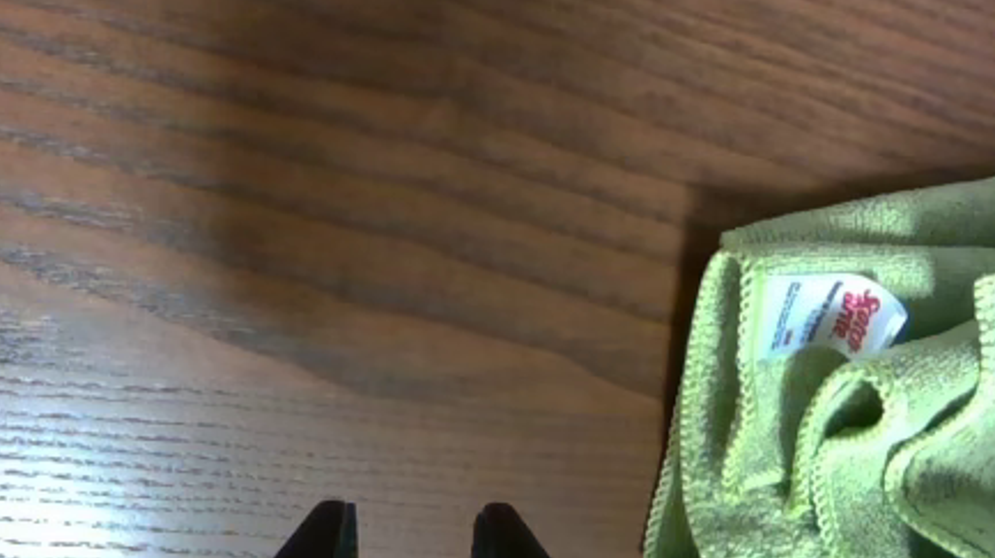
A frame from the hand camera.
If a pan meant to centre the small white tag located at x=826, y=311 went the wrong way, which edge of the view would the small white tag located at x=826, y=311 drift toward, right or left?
right
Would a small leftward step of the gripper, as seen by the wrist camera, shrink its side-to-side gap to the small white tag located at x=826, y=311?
no
